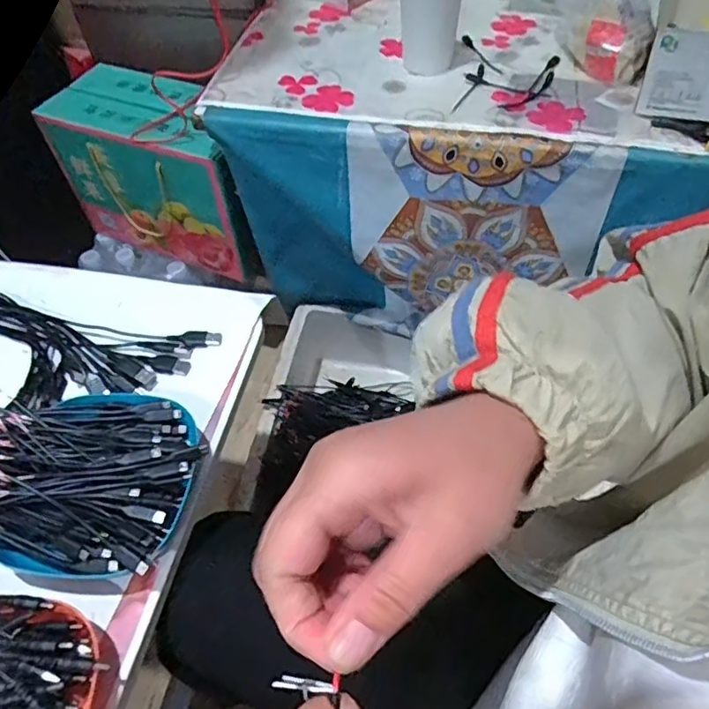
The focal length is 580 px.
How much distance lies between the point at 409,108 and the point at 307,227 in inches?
8.90

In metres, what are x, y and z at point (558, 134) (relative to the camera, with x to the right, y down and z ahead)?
(0.237, -0.256, 0.674)

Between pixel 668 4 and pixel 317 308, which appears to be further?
pixel 317 308

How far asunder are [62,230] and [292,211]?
51.4cm

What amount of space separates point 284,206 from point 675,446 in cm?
63.5

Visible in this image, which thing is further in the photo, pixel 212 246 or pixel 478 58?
pixel 212 246

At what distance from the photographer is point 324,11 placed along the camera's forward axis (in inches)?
34.20

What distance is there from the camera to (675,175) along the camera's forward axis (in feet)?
2.134

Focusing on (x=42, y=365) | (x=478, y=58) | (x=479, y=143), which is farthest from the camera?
(x=478, y=58)

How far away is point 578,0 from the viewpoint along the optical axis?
0.756 metres

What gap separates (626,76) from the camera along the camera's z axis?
2.326 ft

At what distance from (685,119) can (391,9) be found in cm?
44.0

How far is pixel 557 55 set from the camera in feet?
2.509

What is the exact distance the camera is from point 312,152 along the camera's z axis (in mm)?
721

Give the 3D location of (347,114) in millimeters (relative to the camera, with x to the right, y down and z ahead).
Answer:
(-9, -296, 713)

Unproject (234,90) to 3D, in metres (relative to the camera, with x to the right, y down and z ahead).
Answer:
(-0.155, -0.339, 0.745)

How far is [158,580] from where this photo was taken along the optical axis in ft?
1.309

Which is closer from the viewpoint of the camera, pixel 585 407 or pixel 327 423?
pixel 585 407

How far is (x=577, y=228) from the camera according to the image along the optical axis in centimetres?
75.1

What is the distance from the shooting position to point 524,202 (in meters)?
0.724

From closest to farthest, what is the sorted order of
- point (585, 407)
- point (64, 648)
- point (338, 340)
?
point (585, 407) → point (64, 648) → point (338, 340)

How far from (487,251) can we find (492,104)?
0.606 feet

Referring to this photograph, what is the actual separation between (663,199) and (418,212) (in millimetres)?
284
